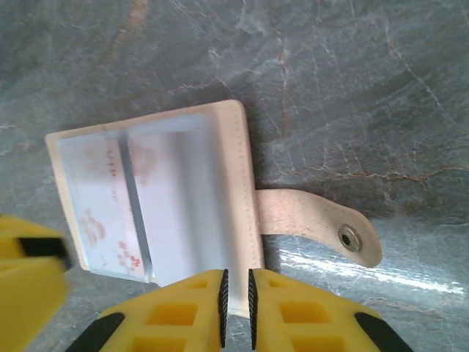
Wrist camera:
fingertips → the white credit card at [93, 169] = 12.9 centimetres
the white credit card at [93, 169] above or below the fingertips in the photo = above
